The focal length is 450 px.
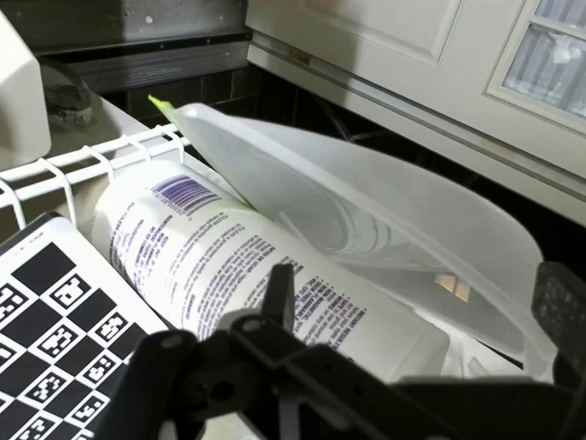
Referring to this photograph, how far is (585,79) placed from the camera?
1.097 meters

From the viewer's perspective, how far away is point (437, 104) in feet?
4.517

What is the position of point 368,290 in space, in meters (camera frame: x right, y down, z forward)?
(0.037, 0.034, 0.216)

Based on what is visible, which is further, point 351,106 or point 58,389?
point 351,106

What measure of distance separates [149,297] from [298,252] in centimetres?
9.1

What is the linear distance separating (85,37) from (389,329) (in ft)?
4.874

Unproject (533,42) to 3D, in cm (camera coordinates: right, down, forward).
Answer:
(63.7, -47.0, 113.7)

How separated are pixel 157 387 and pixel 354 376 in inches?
1.58

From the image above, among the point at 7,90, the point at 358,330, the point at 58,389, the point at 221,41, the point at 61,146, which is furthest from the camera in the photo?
the point at 221,41

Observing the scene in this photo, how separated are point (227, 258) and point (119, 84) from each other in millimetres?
1486

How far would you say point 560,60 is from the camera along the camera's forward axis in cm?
111.6

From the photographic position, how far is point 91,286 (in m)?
0.233

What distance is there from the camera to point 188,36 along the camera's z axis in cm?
167.4

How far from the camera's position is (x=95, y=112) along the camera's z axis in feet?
3.237

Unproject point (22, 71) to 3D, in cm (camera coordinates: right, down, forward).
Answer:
(-23.8, -13.1, 42.0)

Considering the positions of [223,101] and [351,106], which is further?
[223,101]

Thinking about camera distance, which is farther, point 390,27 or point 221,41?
point 221,41

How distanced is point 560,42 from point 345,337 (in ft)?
4.037

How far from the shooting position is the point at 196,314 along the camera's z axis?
23.1 centimetres

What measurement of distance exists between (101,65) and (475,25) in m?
1.125

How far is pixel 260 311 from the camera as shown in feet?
0.406

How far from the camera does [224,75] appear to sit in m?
1.885

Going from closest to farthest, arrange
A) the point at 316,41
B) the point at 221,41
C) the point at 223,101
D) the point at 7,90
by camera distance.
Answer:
the point at 7,90 → the point at 316,41 → the point at 221,41 → the point at 223,101
